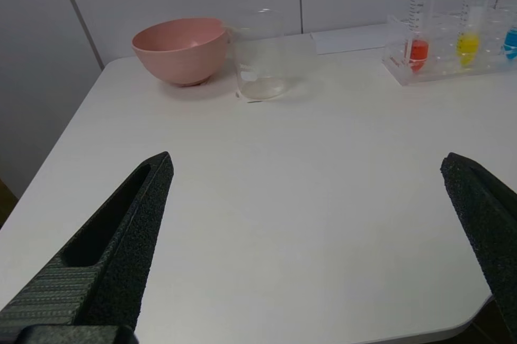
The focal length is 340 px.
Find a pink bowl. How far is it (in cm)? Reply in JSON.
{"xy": [183, 60], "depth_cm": 48.5}
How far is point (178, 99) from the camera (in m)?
0.512
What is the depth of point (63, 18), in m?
0.615
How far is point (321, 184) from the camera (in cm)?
35.7
